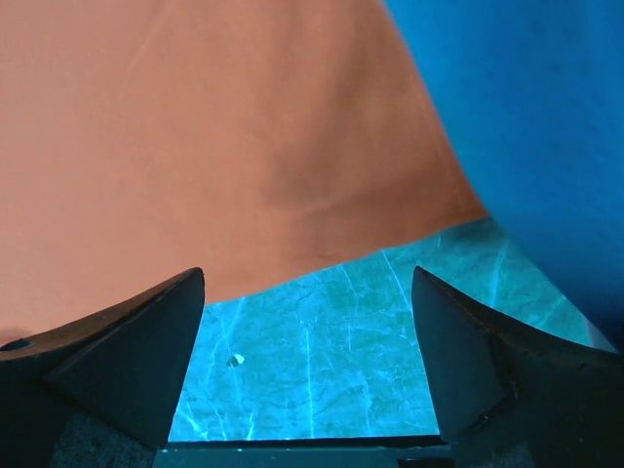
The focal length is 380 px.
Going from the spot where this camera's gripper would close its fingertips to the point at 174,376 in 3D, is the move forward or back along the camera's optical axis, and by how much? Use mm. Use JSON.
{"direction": "back", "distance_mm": 30}

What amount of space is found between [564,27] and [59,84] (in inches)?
8.59

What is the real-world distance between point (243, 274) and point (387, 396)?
10.7cm

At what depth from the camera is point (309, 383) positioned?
0.231m

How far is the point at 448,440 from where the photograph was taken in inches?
4.22

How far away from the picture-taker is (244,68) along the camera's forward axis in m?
0.159

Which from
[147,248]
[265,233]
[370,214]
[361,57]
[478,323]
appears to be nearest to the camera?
[478,323]

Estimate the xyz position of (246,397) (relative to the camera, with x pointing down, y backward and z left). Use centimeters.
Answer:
(11.0, -25.4, 4.9)

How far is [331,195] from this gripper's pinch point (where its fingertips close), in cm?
4.3

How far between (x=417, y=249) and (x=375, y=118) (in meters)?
0.060

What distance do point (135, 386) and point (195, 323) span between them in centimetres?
4.5

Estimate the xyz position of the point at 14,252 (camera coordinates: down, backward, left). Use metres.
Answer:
(0.014, -0.259, 0.209)

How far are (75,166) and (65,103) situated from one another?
34 millimetres

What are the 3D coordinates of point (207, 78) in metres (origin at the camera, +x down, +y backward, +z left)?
(-0.067, -0.166, 0.049)

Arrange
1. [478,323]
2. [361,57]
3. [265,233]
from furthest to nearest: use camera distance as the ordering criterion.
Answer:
[265,233]
[361,57]
[478,323]

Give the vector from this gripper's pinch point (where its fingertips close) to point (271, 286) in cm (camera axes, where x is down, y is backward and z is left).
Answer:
(1.0, -5.6, 2.0)

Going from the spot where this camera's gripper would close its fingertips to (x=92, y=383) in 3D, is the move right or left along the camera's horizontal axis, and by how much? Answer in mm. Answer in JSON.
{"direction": "left", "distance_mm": 41}

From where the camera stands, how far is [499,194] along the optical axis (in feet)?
0.493

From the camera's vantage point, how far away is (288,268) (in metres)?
0.197

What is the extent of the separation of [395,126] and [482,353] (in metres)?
0.097

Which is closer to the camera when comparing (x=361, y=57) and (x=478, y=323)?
(x=478, y=323)

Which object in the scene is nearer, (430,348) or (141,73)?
(430,348)

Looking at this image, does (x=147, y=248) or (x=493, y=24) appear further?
(x=147, y=248)

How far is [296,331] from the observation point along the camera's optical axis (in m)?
0.215

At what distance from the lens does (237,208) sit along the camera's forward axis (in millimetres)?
190

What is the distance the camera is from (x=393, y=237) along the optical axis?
17.3cm

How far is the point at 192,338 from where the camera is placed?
13.7 cm
